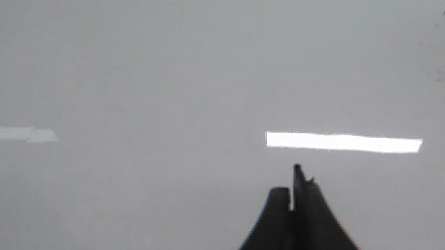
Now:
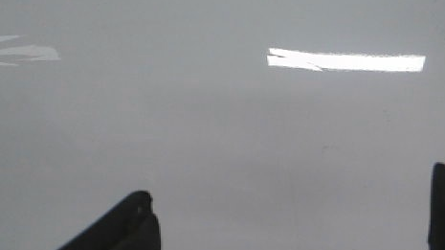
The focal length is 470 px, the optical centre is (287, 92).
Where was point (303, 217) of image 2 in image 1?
out of view
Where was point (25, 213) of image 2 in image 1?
[26, 247]
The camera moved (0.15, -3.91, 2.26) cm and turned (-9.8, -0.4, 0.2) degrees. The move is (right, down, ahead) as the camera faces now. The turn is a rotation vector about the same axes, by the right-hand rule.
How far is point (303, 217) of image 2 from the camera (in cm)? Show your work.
Match in image 1: out of view, so can't triangulate
Depth: about 37.3 cm
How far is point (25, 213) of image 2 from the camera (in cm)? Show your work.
Match in image 1: (26, 247)
Lens distortion: small
Corrected for the turn = (26, 247) rotated by (9.8, 0.4, -0.2) degrees = (41, 162)
Parallax in y = 162 - 213 = -51 px
Pixels from centre = 162 - 92 = 70 px
Depth = (focal length * move down - pixels from centre * move ahead) / parallax = (470 * (-3.91) - 70 * 2.26) / (-51) = (-1837.7 - 158.2) / (-51) = -1995.9 / (-51) = 39.1 cm
